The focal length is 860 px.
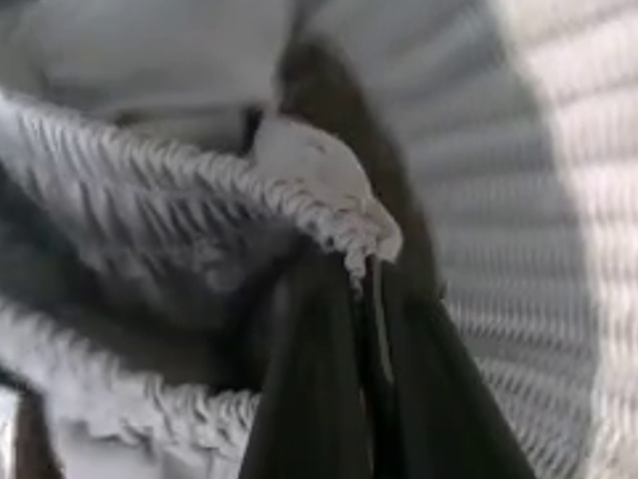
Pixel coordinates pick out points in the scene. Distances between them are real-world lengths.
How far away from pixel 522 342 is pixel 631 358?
0.090m

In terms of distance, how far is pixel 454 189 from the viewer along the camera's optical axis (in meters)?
0.533

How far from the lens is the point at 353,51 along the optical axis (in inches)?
20.77

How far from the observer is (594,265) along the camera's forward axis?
0.453m

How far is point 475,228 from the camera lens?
1.754ft

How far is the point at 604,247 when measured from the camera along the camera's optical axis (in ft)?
1.447

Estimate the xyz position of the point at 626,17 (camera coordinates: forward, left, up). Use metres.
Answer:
(0.361, -0.125, 0.090)

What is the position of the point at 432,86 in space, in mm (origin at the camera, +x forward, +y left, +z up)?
(488, -63, 85)

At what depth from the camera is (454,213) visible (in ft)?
1.789

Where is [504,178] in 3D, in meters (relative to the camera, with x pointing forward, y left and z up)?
(0.486, -0.103, 0.034)

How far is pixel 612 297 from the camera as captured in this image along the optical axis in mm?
447

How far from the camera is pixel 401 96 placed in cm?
51.7

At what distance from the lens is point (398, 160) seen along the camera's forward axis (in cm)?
56.6
